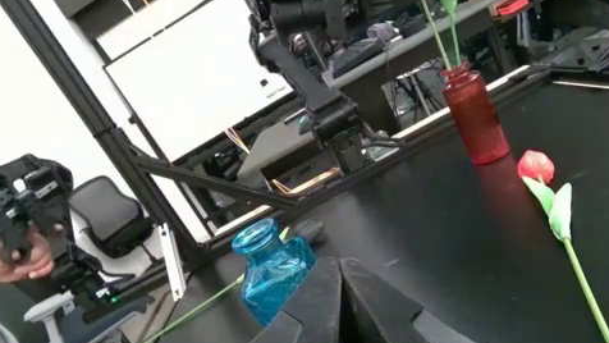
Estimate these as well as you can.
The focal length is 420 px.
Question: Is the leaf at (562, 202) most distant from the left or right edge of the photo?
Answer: left

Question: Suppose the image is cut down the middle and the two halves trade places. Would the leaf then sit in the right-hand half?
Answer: no

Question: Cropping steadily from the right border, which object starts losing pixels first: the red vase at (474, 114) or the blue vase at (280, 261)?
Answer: the red vase

